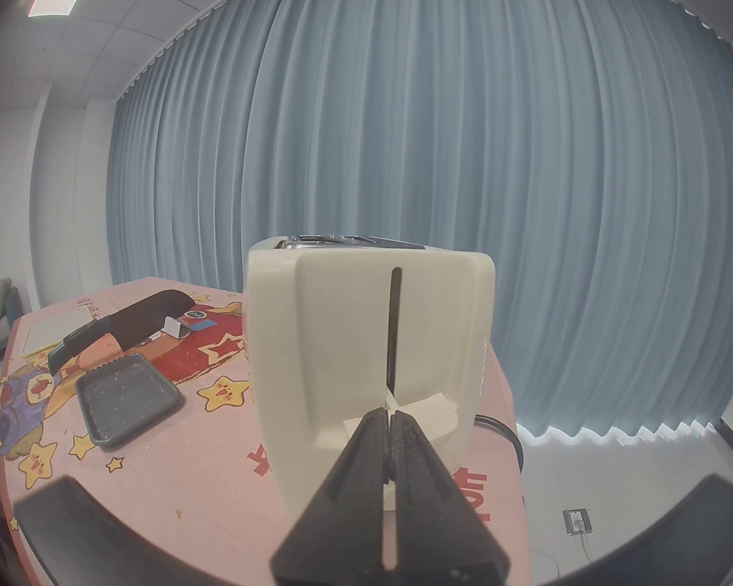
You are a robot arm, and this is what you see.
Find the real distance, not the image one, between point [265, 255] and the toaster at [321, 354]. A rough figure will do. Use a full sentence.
The Euclidean distance from point [265, 255] to the toaster at [321, 354] measures 40 mm.
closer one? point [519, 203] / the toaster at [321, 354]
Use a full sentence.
In this photo, of point [519, 203] and the toaster at [321, 354], the one closer to the camera is the toaster at [321, 354].
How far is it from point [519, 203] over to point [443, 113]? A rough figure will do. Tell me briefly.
The distance separating point [519, 203] and point [443, 113] is roughly 464 mm.
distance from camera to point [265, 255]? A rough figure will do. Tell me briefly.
Measured from the camera, point [265, 255] is 74 mm away.
